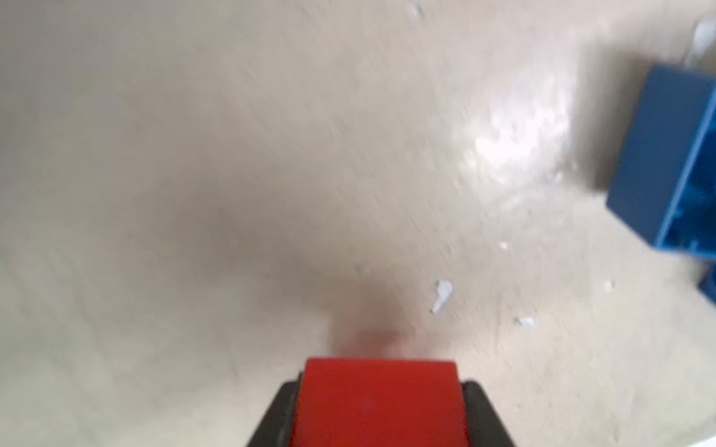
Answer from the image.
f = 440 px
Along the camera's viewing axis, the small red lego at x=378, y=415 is 8.5 centimeters out.
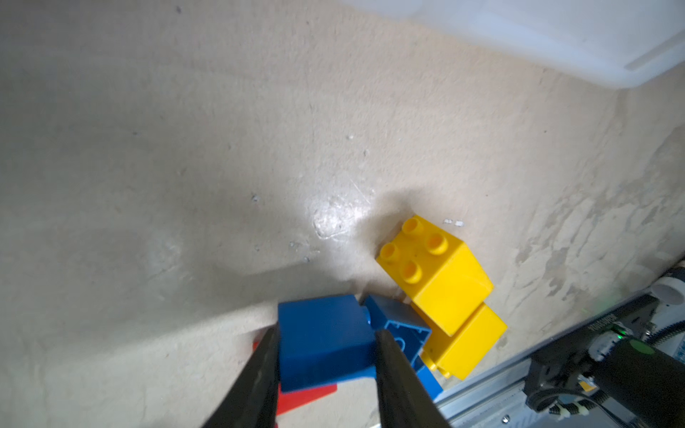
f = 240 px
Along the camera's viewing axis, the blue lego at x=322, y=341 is 9.1 centimeters out.
